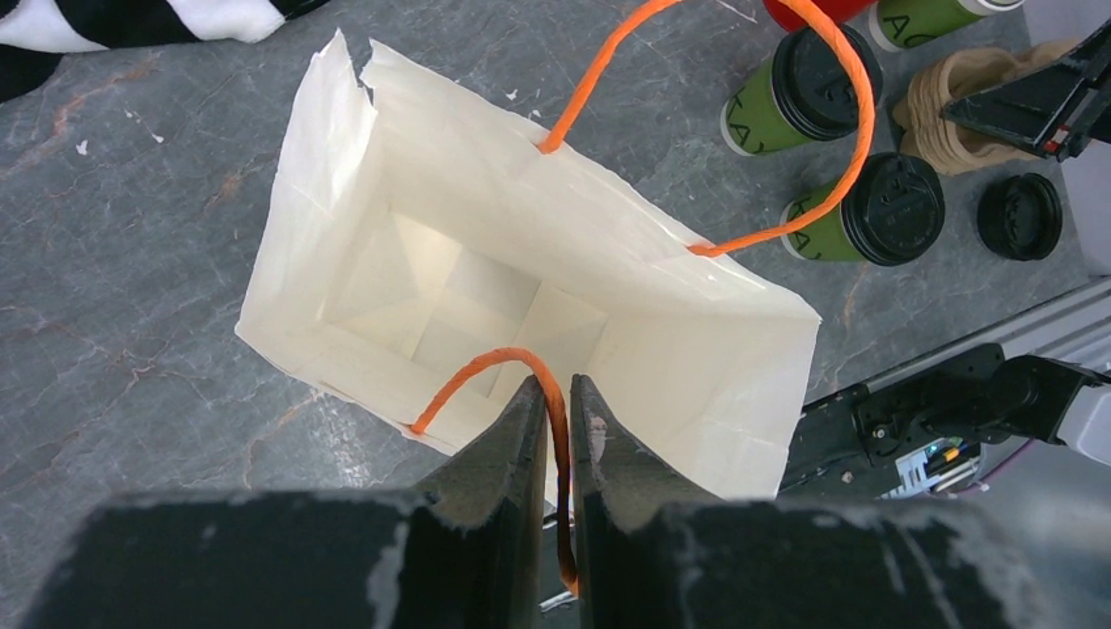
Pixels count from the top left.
Which has the larger depth value, the cup near 793,108 or the black lid near 1019,219? Reply in plain English.
The black lid, I'd say.

Jaw opening for the black lid near 1019,219 in centimeters? A rough figure will do. Reply in plain English.
I'd put it at 9 cm.

